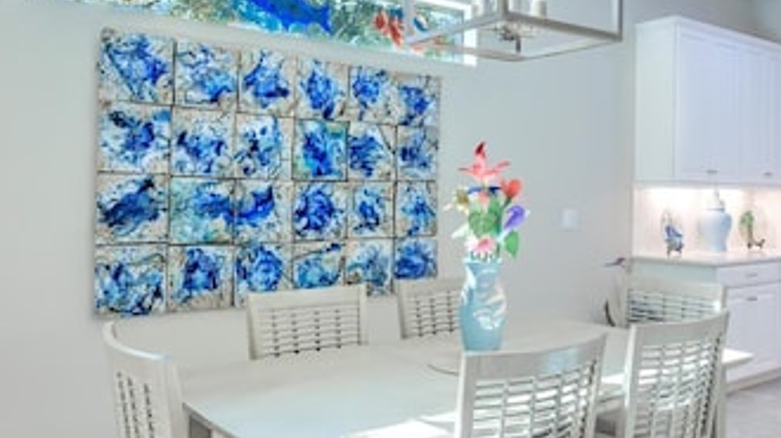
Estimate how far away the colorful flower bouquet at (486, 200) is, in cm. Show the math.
Edge pixels: (485, 141), (485, 260)
True size ~ 37.1 cm
Size in the image = 260 - 141 = 119 px
Focal length ~ 760 px
Depth = focal length * true size / size in the image = 760 * 37.1 / 119 = 236.9 cm
